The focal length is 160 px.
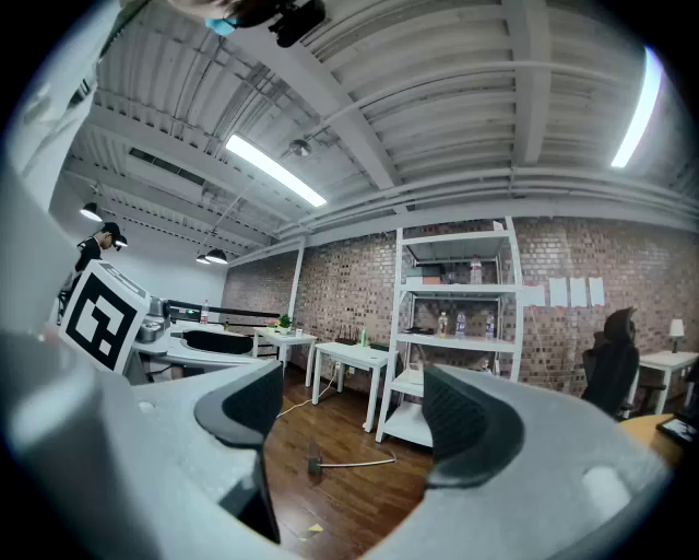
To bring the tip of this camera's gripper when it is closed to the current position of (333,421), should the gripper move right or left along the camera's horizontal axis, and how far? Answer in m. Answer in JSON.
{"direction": "left", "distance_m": 0.171}

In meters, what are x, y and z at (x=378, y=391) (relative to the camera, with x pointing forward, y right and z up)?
(1.855, 0.350, -1.404)

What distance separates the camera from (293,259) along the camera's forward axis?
11.235 ft

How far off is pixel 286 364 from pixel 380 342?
6.441 ft

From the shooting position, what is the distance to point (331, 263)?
108.61 inches

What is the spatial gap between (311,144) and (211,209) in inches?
116.28

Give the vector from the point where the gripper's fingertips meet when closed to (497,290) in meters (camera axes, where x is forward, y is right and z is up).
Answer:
(0.836, 1.046, -0.018)

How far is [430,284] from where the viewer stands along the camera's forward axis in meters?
1.268

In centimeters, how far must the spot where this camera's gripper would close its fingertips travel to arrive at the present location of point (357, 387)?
235.9

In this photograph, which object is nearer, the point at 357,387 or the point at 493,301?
the point at 493,301

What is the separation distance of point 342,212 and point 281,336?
6.349 ft

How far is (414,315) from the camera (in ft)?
6.025

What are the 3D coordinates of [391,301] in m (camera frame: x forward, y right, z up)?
(2.046, 0.515, -0.265)

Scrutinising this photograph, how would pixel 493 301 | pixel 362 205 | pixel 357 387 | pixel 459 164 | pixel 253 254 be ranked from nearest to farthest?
pixel 493 301, pixel 459 164, pixel 357 387, pixel 362 205, pixel 253 254

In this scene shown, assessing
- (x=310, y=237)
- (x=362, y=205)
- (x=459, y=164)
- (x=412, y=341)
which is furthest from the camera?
(x=310, y=237)

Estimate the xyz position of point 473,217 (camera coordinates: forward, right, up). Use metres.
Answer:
(1.654, 1.481, 0.765)

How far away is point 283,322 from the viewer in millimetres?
2075

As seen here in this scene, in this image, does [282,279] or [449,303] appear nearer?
[449,303]

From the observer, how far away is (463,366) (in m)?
1.408

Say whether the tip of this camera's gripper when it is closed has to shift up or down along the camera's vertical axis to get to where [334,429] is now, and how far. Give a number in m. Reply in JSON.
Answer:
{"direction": "down", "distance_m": 1.389}

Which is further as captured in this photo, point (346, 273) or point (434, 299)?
point (346, 273)

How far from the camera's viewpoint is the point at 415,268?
4.467 ft

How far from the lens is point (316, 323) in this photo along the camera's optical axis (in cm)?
267.0

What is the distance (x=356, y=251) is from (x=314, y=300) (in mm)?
1120

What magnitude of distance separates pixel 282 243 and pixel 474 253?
11.636ft

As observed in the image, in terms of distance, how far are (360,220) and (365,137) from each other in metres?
1.444

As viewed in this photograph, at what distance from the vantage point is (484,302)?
143.7cm
